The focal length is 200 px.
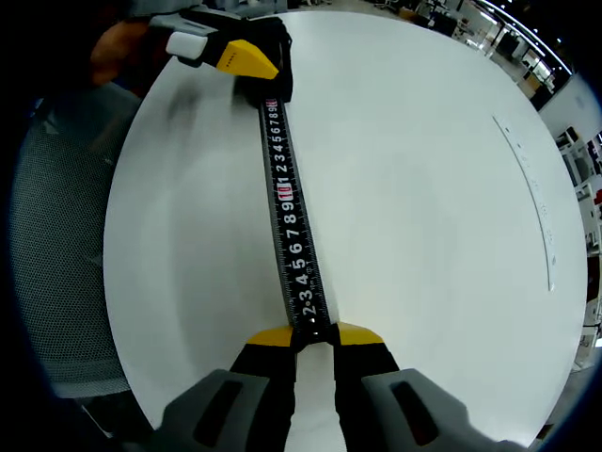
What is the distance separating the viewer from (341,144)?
0.516ft

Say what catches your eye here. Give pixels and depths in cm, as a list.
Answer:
- blade (287, 208): 12.1 cm

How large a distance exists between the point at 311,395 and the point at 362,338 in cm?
7.7

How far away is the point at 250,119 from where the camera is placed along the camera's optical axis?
16.6 cm

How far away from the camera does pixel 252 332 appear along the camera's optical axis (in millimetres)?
124

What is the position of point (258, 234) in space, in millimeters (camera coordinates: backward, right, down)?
(-140, -35, 2)

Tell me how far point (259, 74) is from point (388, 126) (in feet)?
0.42

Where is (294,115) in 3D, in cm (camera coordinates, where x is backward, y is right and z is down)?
(-16.6, -1.2, -11.0)

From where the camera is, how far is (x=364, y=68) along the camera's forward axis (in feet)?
0.62

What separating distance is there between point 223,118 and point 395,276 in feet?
0.70

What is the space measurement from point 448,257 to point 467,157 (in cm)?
12.3

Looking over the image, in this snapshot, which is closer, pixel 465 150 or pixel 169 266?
pixel 169 266

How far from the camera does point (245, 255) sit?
0.449 feet

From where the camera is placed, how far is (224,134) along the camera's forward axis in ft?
0.53

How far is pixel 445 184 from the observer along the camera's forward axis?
0.15m

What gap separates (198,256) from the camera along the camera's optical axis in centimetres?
13.7

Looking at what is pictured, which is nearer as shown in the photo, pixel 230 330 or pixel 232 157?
pixel 230 330

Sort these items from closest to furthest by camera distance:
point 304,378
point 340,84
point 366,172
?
1. point 304,378
2. point 366,172
3. point 340,84
